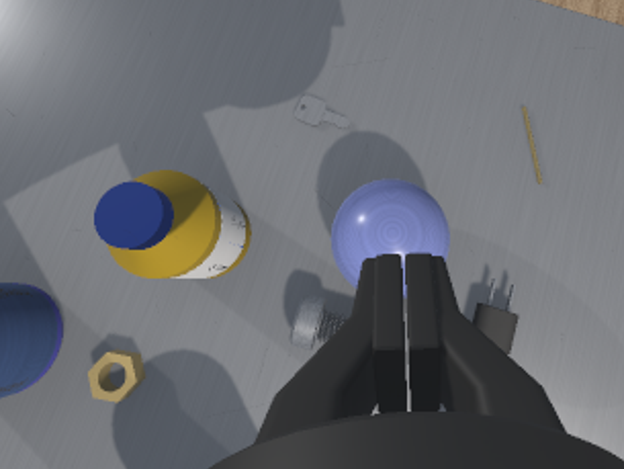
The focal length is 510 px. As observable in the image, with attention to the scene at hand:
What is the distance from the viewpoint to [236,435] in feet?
1.144

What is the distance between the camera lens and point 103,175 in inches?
14.71

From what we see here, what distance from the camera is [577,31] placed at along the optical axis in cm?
33.9

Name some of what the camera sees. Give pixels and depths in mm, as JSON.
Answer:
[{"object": "charger", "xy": [498, 320], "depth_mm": 313}, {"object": "nut", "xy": [103, 379], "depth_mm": 354}, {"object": "ball", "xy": [387, 226], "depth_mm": 275}, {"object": "bottle", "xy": [172, 228], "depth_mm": 261}, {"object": "bolt", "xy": [314, 322], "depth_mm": 317}]

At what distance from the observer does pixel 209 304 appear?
0.357m

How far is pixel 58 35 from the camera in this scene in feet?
1.270

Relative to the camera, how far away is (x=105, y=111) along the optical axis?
378 mm
